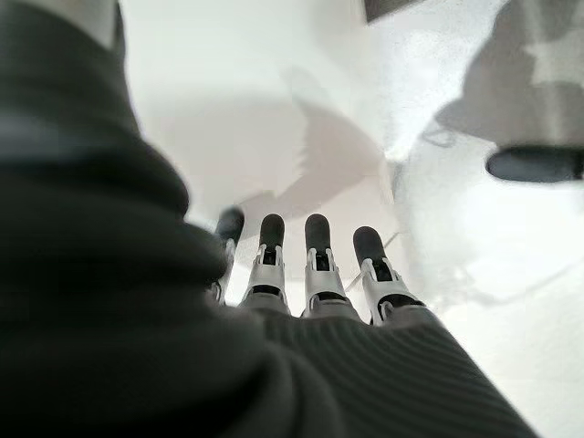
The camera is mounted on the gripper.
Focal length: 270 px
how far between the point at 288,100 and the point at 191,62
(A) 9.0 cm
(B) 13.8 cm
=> A
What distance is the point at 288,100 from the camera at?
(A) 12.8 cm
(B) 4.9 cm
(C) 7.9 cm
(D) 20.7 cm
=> D
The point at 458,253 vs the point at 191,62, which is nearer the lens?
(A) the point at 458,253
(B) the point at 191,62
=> B
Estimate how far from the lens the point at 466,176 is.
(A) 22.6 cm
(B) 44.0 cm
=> B
